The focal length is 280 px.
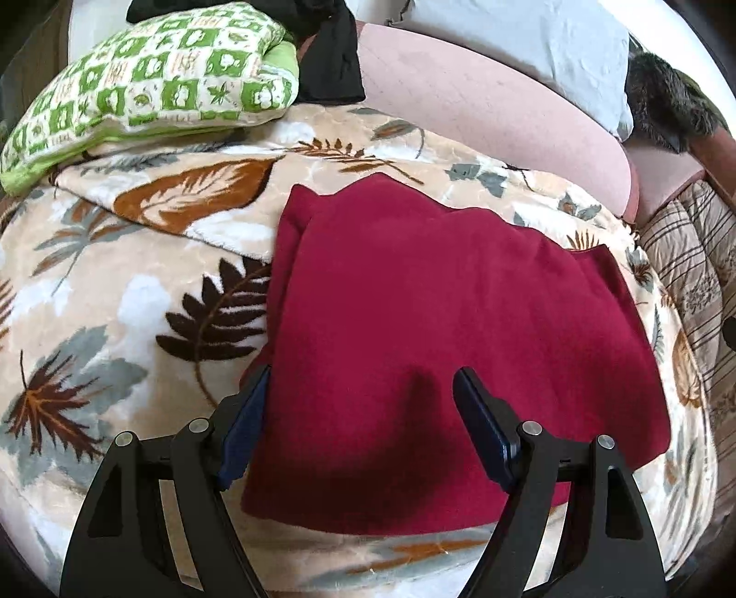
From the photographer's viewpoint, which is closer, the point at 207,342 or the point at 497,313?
the point at 207,342

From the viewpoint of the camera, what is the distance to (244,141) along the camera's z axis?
295 millimetres

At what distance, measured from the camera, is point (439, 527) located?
0.09 metres

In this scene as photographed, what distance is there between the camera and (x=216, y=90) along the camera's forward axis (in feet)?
0.67

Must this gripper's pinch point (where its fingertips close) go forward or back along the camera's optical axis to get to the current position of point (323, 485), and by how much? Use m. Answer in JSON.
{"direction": "back", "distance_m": 0.036}

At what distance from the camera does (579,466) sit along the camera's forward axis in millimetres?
54

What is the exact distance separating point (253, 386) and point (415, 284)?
9.9cm

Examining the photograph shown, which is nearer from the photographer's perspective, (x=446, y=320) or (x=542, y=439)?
(x=542, y=439)

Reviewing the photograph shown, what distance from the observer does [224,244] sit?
185mm

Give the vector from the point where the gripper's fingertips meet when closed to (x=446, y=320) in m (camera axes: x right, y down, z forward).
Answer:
(0.045, -0.025, 0.018)

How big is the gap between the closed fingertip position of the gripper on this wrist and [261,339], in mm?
67

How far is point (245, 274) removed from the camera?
7.17 inches

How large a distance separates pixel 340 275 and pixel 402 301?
0.112 feet

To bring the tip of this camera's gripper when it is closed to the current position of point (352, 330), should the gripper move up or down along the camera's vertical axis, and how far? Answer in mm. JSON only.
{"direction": "up", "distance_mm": 22}

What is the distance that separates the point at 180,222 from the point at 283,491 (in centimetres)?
19.5

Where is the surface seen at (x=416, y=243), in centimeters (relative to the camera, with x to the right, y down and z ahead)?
(3.3, -3.7, 17.3)

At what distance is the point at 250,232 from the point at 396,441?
16.9cm

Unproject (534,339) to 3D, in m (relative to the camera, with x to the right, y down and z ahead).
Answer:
(0.116, 0.026, 0.168)

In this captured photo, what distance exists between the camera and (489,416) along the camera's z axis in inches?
3.13

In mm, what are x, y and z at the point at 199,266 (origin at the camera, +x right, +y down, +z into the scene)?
(-116, -25, 175)

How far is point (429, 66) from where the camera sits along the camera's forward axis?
306 millimetres

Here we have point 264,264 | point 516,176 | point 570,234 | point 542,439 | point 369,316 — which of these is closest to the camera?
point 542,439

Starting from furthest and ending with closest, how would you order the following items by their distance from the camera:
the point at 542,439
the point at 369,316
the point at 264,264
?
1. the point at 264,264
2. the point at 369,316
3. the point at 542,439

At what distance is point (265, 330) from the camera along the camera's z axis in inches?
6.38

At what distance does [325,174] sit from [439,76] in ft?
0.89

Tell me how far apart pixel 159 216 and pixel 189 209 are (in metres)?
0.03
